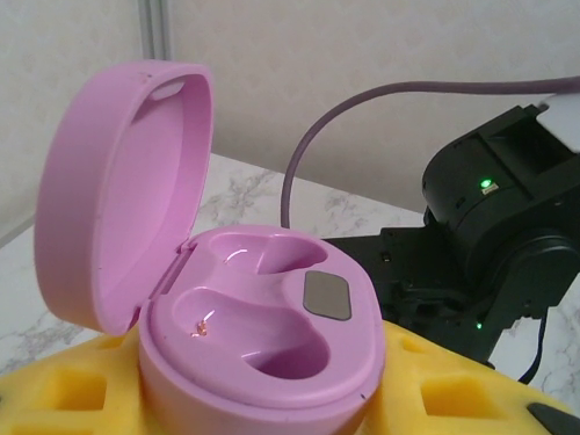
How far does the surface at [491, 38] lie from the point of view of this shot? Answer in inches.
Approximately 23.5 inches.
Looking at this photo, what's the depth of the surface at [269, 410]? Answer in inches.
It's roughly 2.4 inches from the lens.
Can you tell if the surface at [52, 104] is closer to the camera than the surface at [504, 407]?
Nope
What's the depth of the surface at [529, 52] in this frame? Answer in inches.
Depth: 23.4 inches.
